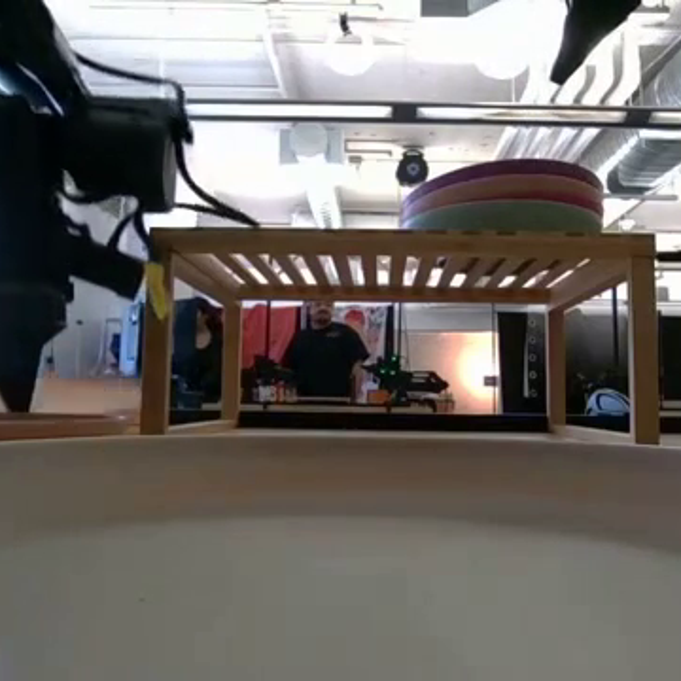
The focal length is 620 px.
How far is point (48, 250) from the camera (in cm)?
41.5
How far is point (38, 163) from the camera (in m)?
0.402
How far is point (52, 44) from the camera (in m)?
0.388
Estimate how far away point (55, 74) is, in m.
0.387
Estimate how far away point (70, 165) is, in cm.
39.9
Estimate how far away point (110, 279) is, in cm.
43.4
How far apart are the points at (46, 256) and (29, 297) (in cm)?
7.4
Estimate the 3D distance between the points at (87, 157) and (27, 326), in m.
0.119
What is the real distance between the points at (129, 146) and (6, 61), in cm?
9.4
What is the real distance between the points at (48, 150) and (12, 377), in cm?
15.4
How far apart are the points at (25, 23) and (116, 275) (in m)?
0.164
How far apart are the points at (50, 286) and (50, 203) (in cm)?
8.5
